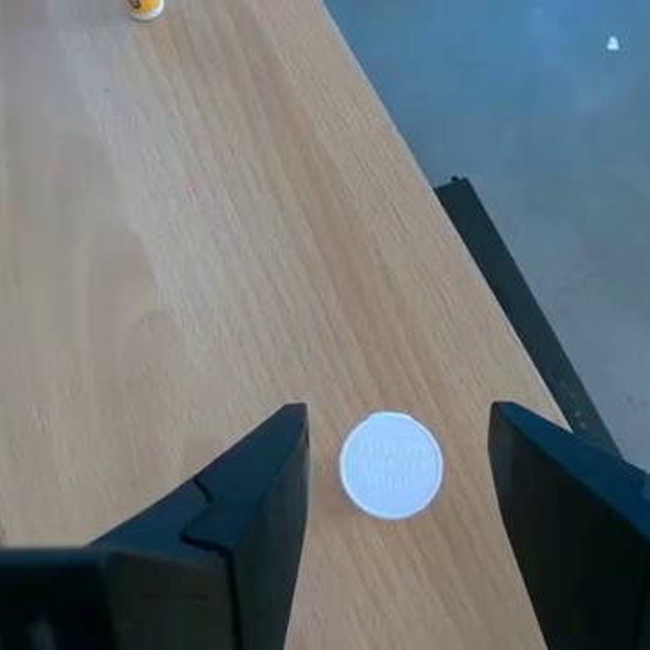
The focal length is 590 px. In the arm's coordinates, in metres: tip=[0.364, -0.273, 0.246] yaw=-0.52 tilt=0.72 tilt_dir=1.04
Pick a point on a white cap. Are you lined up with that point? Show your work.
White cap: at (390, 452)
Going straight down, the gripper lands at: (394, 457)
Gap right in the image ≈ 0.000 m
Gap up in the image ≈ 0.001 m
Image right, in the arm's axes = (cos(yaw), sin(yaw)) = (cos(-0.52), sin(-0.52)) = (0.868, -0.497)
Image up, in the arm's axes = (-sin(yaw), cos(yaw)) = (0.497, 0.868)
Move = gap right * image right + gap up * image up = 0.000 * (0.868, -0.497) + 0.001 * (0.497, 0.868) = (0.000, 0.001) m
Target = tip + move = (0.364, -0.273) + (0.000, 0.001) = (0.364, -0.272) m
Length of the move = sqrt(0.000^2 + 0.001^2) = 0.001 m
Lined up (within 0.02 m)? 0.001 < 0.02, so yes
